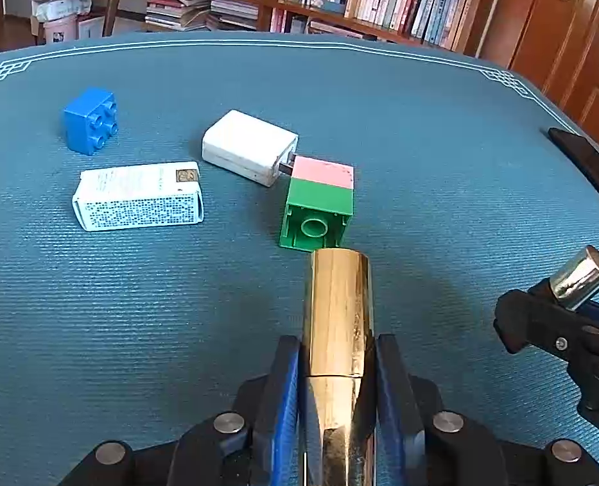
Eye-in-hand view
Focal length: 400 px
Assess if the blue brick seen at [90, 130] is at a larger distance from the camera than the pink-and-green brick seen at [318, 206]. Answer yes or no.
Yes
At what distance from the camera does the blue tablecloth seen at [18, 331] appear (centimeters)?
Roughly 14cm
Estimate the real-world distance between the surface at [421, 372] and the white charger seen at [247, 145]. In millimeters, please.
Roughly 153mm
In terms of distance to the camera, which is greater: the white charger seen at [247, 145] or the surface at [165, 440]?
The white charger seen at [247, 145]
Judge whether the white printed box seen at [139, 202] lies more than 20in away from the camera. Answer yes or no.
No
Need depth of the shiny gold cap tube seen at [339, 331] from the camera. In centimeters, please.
Roughly 11cm
